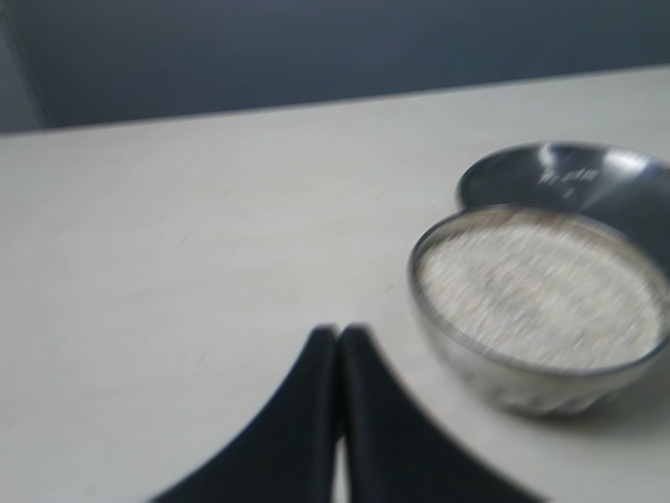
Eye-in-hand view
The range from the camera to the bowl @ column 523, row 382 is 0.242 m.
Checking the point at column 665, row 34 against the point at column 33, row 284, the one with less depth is the point at column 33, row 284.
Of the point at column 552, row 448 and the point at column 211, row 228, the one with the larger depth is the point at column 211, row 228.
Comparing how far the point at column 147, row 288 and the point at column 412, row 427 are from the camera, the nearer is the point at column 412, row 427.
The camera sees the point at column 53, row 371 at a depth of 0.331 m.
